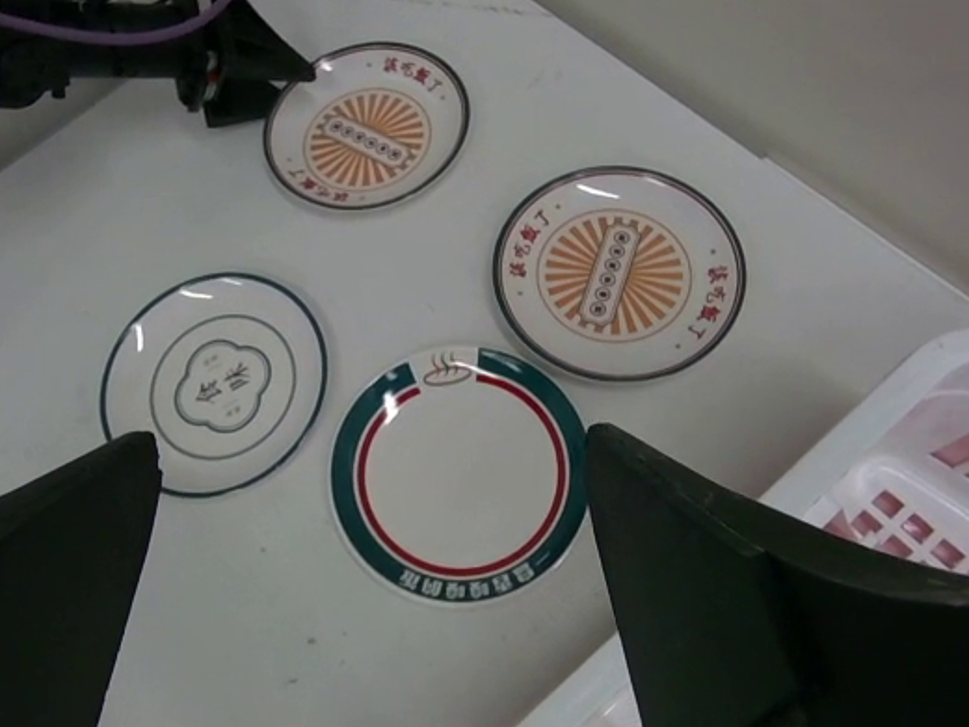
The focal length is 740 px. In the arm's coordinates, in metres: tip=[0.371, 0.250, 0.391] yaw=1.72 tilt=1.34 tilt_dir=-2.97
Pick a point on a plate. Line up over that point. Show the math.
Plate: pixel (216, 370)
Where the gripper would land: (465, 628)
Gap right in the image: about -0.181 m
Gap up in the image: about 0.192 m
Image right, in the arm's axes = (cos(yaw), sin(yaw)) = (cos(1.72), sin(1.72)) = (-0.149, 0.989)
Image up, in the arm's axes = (-sin(yaw), cos(yaw)) = (-0.989, -0.149)
Move = gap right * image right + gap up * image up = -0.181 * (-0.149, 0.989) + 0.192 * (-0.989, -0.149) = (-0.163, -0.208) m
Target = tip + move = (0.371, 0.250) + (-0.163, -0.208) = (0.208, 0.042) m
Distance to move = sqrt((-0.163)^2 + (-0.208)^2) = 0.264 m
Lined up before the move (within 0.02 m)? 0.264 >= 0.02, so no
